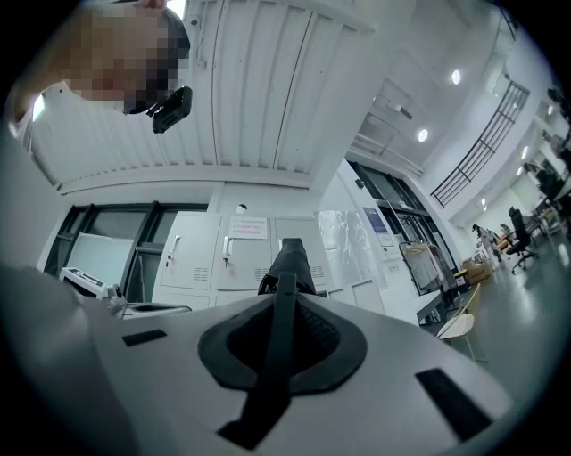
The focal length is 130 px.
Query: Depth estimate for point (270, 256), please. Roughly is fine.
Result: 68 centimetres.
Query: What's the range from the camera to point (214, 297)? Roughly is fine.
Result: 51 centimetres.
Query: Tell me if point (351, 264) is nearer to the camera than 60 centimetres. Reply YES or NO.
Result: NO.
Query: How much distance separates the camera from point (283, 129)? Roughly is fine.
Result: 125 centimetres.
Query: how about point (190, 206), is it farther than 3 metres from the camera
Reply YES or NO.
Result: NO.
